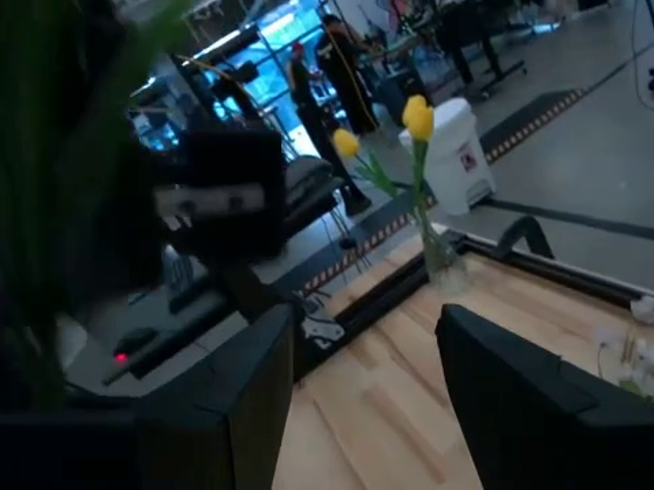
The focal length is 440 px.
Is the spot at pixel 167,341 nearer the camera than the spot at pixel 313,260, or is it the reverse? Should be the spot at pixel 167,341.
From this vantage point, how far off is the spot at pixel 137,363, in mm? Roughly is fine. 1069 millimetres, roughly.
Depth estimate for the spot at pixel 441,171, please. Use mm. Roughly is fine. I'd estimate 2677 millimetres.
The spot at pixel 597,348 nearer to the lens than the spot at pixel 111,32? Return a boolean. False
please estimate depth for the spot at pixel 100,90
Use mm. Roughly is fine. It's 108 millimetres away.
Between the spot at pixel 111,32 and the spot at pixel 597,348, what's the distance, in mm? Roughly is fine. I get 578 millimetres.
